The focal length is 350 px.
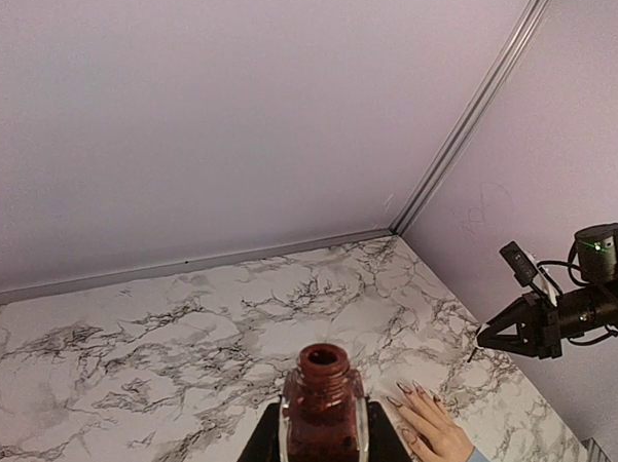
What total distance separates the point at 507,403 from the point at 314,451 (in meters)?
0.64

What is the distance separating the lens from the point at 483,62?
0.60m

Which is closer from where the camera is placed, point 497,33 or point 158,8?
point 158,8

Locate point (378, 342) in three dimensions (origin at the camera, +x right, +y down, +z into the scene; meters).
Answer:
(0.112, 0.179, 0.530)

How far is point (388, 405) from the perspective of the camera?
438 millimetres

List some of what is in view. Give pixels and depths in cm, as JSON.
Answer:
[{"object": "open red bottle", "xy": [322, 416], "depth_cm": 7.2}]

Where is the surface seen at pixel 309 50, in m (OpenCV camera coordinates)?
(-0.001, -0.225, 0.394)

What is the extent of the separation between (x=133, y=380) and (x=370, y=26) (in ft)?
1.75

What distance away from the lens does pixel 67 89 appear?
0.27 m

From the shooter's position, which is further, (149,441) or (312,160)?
(312,160)

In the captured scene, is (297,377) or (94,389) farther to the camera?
(94,389)

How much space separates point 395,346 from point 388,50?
46.4cm

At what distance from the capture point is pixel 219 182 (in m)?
0.47

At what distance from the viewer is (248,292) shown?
1.672ft

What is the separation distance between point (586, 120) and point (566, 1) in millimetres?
268

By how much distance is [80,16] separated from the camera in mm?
226

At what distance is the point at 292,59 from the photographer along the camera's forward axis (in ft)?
1.29

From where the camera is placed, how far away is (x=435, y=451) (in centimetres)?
37.7
